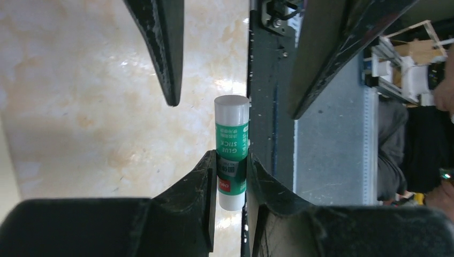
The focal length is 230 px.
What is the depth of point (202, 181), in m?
0.094
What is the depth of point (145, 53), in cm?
24.8
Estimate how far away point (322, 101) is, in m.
0.496
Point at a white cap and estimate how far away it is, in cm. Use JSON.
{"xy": [231, 202], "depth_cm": 14.5}
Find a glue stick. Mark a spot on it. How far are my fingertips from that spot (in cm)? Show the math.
Where the fingertips would meet: at (230, 158), depth ≈ 14.9 cm
Glue stick: at (231, 104), depth ≈ 12.3 cm
Forward = object depth − fingertip depth = 12.3 − 14.9 = -2.6 cm
Right of the fingertips ≈ 0.0 cm
Down from the fingertips ≈ -3.2 cm
Distance = √(forward² + right² + down²) = √((-2.6)² + 0.0² + (-3.2)²) = 4.1 cm
